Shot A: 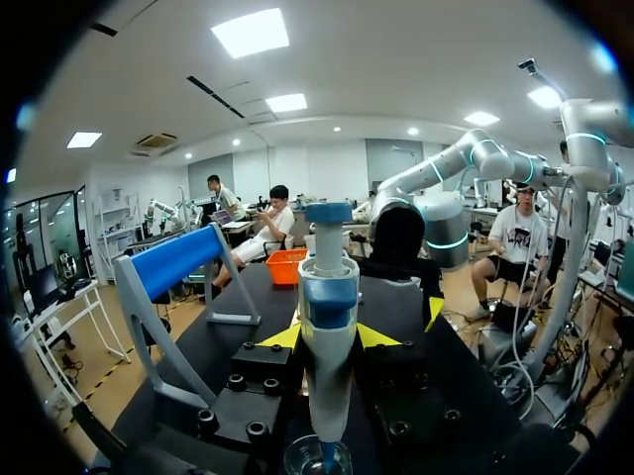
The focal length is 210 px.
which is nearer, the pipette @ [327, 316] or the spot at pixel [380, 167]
the pipette @ [327, 316]
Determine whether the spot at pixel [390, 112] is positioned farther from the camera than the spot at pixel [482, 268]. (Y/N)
Y
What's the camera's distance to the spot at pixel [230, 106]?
2.5 meters
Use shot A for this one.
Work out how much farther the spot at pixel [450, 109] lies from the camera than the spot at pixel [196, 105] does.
0.7 meters
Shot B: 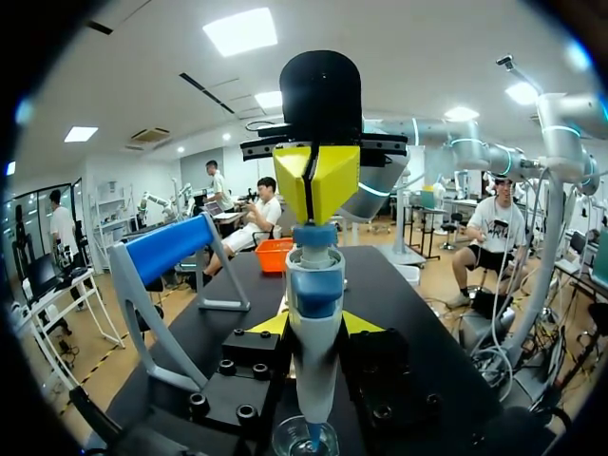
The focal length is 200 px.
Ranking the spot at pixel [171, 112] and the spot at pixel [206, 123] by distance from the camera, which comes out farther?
the spot at pixel [206, 123]
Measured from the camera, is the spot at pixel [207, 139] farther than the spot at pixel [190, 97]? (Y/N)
Y
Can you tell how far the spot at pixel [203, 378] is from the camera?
0.2 meters
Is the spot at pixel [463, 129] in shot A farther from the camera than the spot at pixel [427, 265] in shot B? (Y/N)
Y
